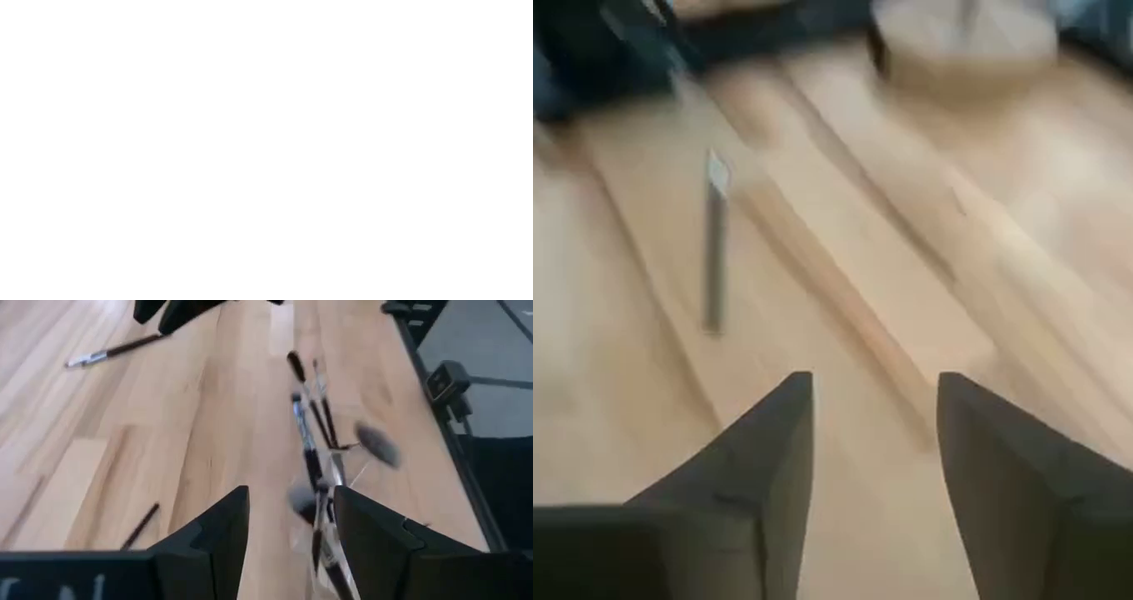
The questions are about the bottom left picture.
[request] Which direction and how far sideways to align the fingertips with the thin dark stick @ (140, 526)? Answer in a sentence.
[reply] It's 5.4 in to the left.
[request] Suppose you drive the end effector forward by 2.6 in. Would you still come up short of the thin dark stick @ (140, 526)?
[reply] Yes.
